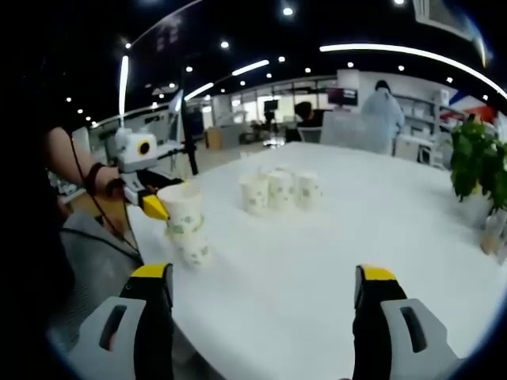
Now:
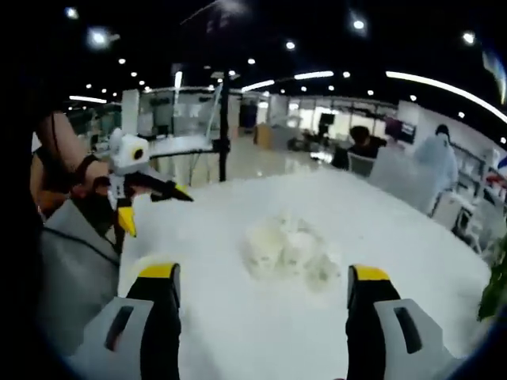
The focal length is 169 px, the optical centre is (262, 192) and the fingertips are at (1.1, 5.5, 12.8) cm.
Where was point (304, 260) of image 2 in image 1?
[289, 187]
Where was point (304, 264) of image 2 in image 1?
[289, 191]
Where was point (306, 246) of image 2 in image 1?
[287, 176]
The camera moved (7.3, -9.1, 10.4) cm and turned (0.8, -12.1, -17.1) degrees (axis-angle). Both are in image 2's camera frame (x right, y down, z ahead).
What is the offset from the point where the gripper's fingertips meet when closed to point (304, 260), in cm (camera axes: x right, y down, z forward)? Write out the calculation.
Match in image 1: (289, 187)
Lens distortion: too large to triangulate
Depth ≈ 26.2 cm
Right of the camera ≈ 7.2 cm
Down from the camera ≈ 11.5 cm
From the fingertips = (right, down, depth) - fingertips = (7.2, 11.5, 26.2) - (1.1, 5.5, 12.8) = (6.1, 6.0, 13.4) cm
Between the fingers? no
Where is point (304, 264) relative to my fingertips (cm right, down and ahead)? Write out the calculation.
Match in image 1: (289, 191)
Lens distortion: too large to triangulate
Depth ≈ 26.5 cm
Right of the camera ≈ 7.3 cm
Down from the camera ≈ 12.4 cm
From the fingertips = (right, down, depth) - fingertips = (7.3, 12.4, 26.5) - (1.1, 5.5, 12.8) = (6.2, 6.9, 13.7) cm
Between the fingers? no
